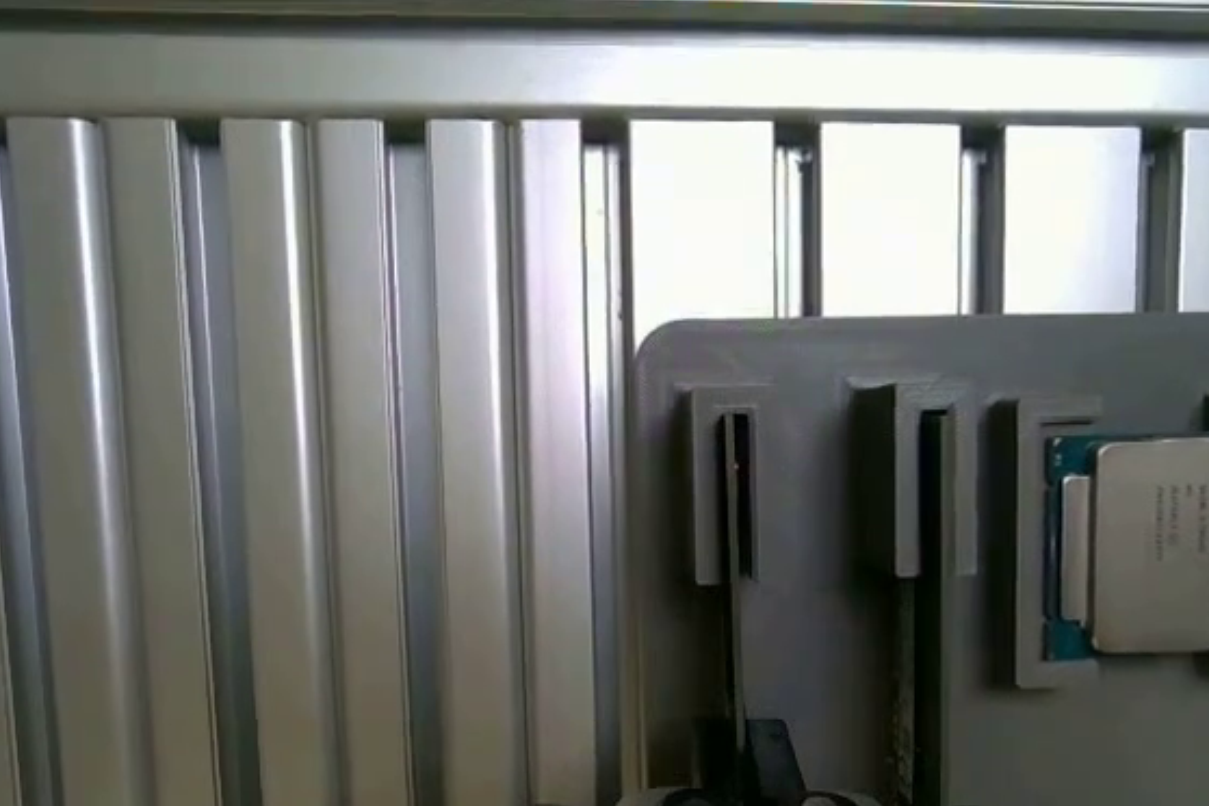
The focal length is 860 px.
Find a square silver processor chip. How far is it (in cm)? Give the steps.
Location: (1181, 505)
Edge pixels: (1183, 438), (1183, 651)
Apparent size = 651 - 438 = 213 px
Real size ≈ 4.2 cm
Distance from the camera = focal length · real size / apparent size = 860 · 4.2 / 213 = 17.0 cm
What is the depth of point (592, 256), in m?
0.177
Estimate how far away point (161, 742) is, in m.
0.176
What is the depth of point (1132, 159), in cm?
18.2
